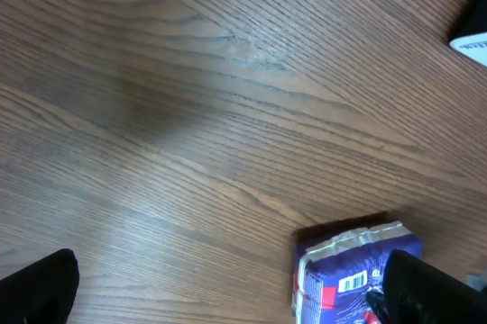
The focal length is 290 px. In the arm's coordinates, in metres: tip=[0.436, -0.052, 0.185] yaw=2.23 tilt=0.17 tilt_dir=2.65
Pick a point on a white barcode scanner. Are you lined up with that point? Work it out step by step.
White barcode scanner: at (482, 40)
Where the gripper would land: (191, 122)
Error right in the picture ≈ 0.234 m
Error up in the picture ≈ 0.074 m
Picture right, in the arm's axes = (cos(yaw), sin(yaw)) = (cos(2.23), sin(2.23)) = (-0.612, 0.790)
Picture up, in the arm's axes = (-sin(yaw), cos(yaw)) = (-0.790, -0.612)
Move = error right * picture right + error up * picture up = 0.234 * (-0.612, 0.790) + 0.074 * (-0.790, -0.612) = (-0.202, 0.140) m
Target = tip + move = (0.436, -0.052) + (-0.202, 0.140) = (0.234, 0.088) m
Length of the move = sqrt((-0.202)^2 + 0.140^2) = 0.246 m
Lined up (within 0.02 m)? 0.246 >= 0.02, so no
